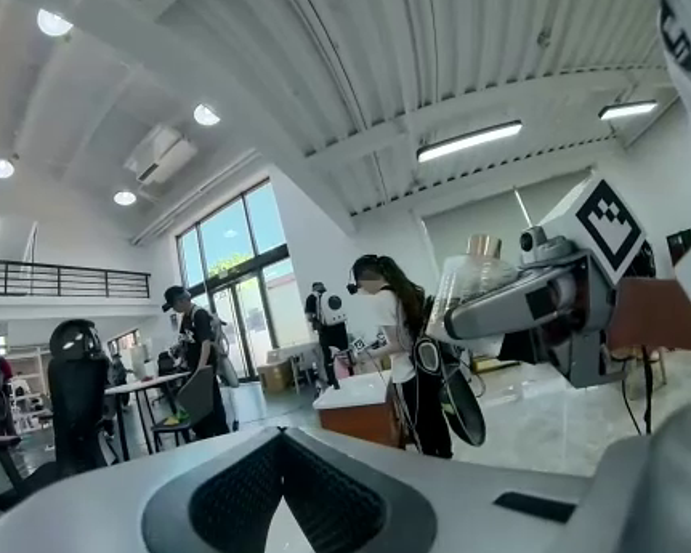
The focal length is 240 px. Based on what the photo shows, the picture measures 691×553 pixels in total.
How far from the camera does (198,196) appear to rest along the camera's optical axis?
468.7 cm

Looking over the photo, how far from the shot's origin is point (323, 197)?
2810mm

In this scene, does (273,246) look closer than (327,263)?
No

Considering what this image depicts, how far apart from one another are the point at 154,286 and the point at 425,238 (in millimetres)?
6524

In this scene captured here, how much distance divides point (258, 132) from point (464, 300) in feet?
6.324

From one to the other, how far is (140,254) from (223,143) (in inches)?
149.82

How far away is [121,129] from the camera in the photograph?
3174 mm

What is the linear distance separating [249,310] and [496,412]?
4532 mm

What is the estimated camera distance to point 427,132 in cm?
242.2

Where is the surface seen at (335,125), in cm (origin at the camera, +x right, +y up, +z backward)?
(-3.4, 134.2, -203.5)

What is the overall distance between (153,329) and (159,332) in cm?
32.6

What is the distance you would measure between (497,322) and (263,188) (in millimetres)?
5459

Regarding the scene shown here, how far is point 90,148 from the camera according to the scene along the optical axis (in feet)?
9.815

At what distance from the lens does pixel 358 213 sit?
13.411ft

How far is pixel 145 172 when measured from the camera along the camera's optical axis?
3.399 meters

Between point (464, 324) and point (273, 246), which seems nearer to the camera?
point (464, 324)

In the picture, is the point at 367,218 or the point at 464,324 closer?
the point at 464,324

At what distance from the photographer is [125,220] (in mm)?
4744

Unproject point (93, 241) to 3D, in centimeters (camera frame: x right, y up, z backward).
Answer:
(-582.0, 108.2, -381.5)

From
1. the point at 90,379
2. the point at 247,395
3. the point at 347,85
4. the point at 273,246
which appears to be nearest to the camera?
the point at 90,379

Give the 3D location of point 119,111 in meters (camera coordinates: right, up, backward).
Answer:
(-3.915, 3.353, -2.864)

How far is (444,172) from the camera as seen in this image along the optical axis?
11.446 feet

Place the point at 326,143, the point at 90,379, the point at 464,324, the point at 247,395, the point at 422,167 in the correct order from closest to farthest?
the point at 464,324 → the point at 90,379 → the point at 326,143 → the point at 422,167 → the point at 247,395
